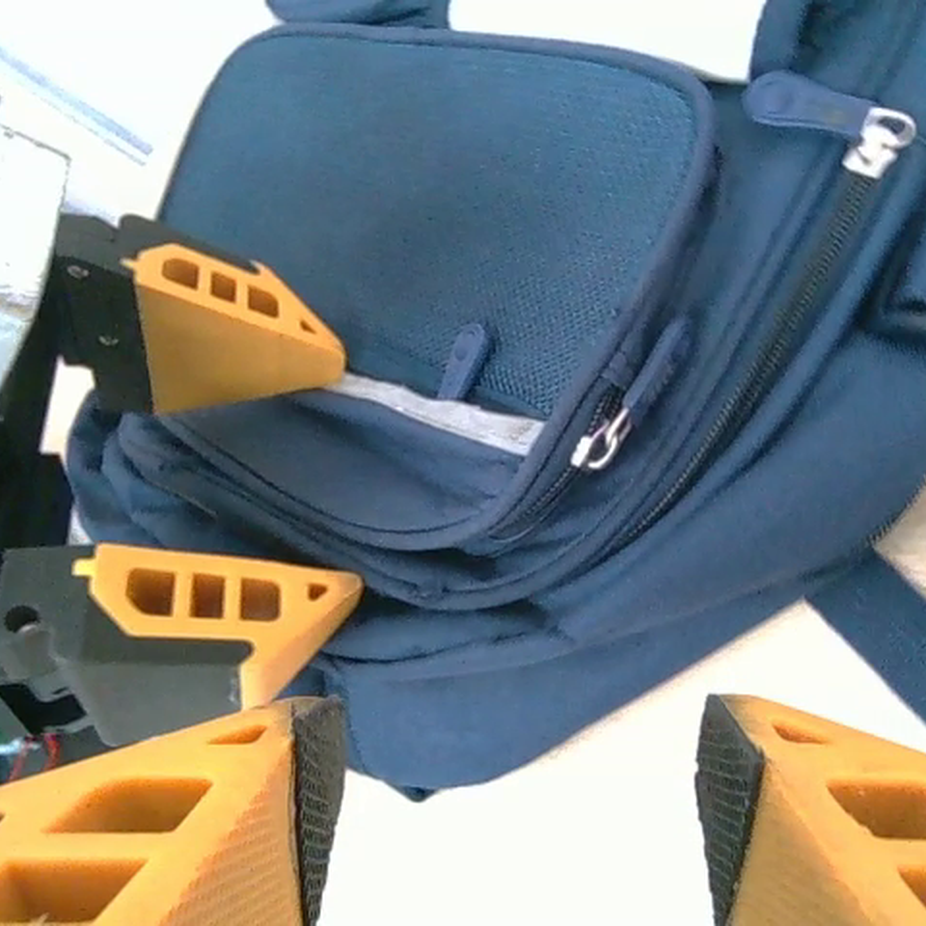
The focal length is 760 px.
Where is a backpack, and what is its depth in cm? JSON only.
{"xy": [708, 332], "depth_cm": 17.2}
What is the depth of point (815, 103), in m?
0.173
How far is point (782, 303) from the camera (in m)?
0.170
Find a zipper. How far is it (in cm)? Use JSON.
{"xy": [791, 110], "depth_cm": 17.6}
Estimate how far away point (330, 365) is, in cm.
21.1
